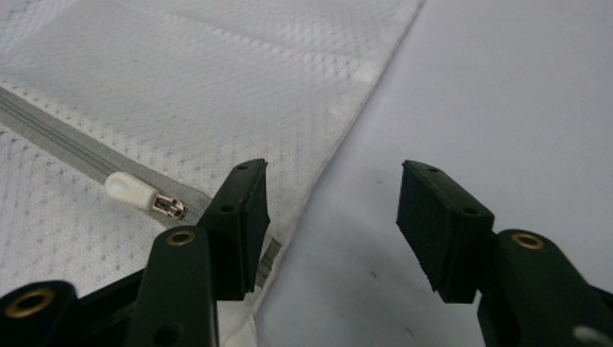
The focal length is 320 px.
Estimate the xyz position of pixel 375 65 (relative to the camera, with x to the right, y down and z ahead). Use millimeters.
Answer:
(37, -58, 169)

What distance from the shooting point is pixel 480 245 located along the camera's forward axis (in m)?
0.07

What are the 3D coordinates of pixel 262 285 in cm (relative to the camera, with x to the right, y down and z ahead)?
(-1.6, 4.2, 11.6)

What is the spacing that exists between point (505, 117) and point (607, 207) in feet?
0.18

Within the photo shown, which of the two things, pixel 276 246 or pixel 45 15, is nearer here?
pixel 276 246

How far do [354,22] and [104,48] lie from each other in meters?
0.15

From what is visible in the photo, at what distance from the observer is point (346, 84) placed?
0.16 m

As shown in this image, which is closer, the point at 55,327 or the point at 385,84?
the point at 55,327

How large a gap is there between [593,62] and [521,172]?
0.286ft

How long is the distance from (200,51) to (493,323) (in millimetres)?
189

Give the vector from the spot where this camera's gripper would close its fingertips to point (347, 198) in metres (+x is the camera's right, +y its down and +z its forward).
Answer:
(0.009, 0.004, 0.021)

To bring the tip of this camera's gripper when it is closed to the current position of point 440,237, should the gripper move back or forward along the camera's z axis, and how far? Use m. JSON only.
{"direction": "back", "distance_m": 0.040}

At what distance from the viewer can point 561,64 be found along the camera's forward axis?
16.5 centimetres

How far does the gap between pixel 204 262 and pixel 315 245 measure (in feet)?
0.23

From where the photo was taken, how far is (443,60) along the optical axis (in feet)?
0.56

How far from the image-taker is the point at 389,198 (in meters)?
0.13

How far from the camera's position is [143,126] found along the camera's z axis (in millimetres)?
155

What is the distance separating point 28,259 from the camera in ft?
0.36

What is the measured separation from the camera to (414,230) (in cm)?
8.7

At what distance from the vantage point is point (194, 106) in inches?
6.37

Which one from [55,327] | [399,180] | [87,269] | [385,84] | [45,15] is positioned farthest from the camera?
[45,15]

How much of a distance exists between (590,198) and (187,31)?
22.7cm

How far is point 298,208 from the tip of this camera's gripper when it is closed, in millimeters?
22

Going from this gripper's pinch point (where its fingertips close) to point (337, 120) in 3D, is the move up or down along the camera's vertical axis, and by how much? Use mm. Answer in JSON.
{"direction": "up", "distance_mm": 32}

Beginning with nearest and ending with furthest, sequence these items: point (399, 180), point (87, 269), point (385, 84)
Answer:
point (87, 269) → point (399, 180) → point (385, 84)

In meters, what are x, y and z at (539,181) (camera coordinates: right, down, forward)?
(0.100, 0.004, 0.133)
